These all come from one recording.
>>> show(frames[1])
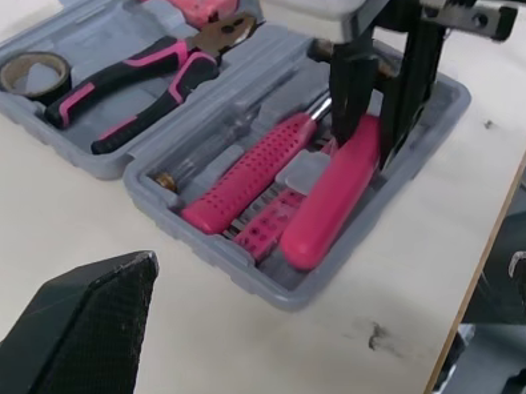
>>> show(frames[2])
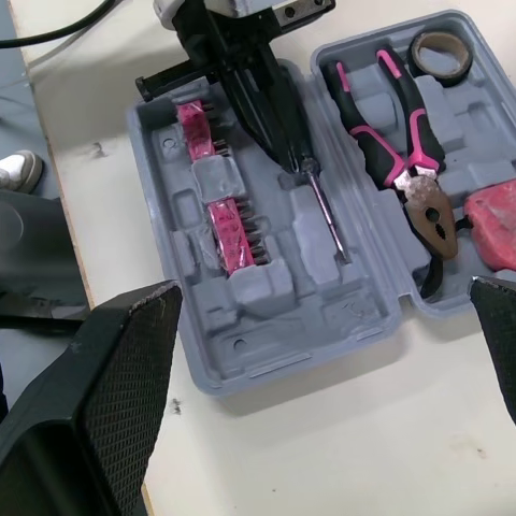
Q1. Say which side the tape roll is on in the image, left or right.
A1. Right

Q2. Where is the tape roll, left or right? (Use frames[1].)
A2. Left

